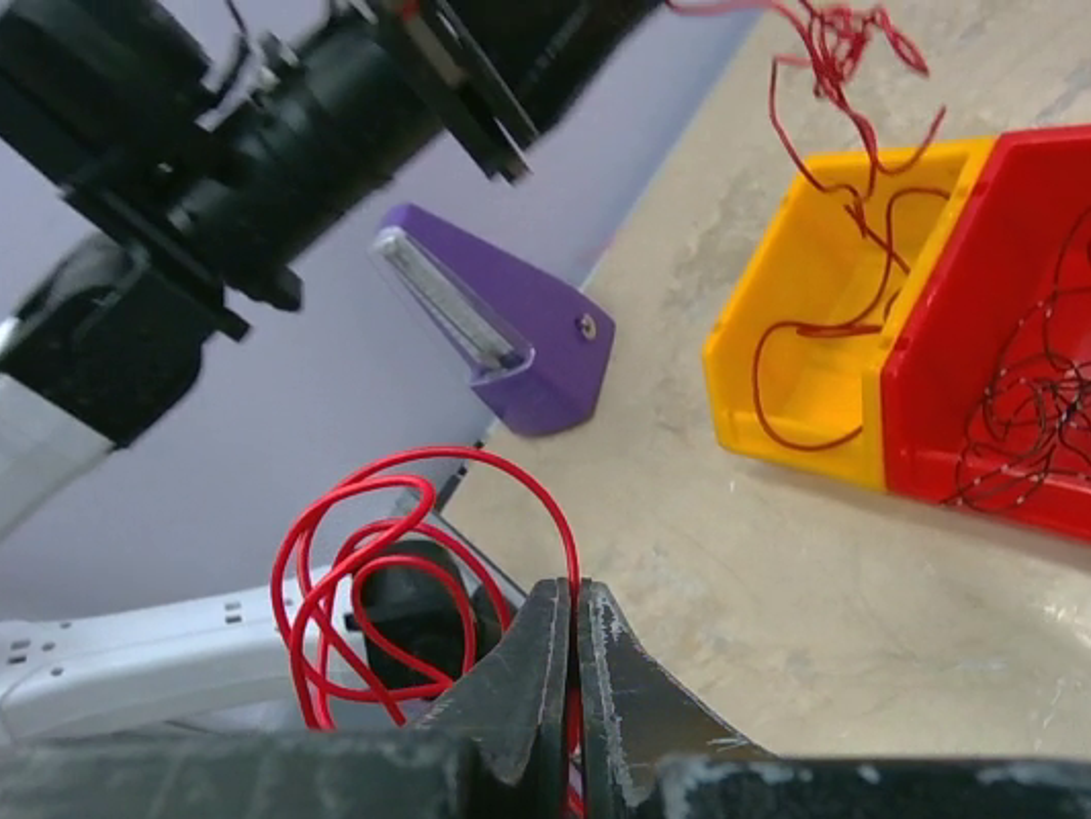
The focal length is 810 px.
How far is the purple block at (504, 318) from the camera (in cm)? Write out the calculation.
Actual size ≈ 21.0 cm
Edges: (395, 209), (595, 409)
Size in pixels = √((595 − 395)² + (409 − 209)²) = 283 px
Distance = focal length × actual size / size in pixels = 810 × 21.0 / 283 = 60.1 cm
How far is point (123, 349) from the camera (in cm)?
30.7
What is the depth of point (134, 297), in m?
0.298
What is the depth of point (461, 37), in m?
0.280
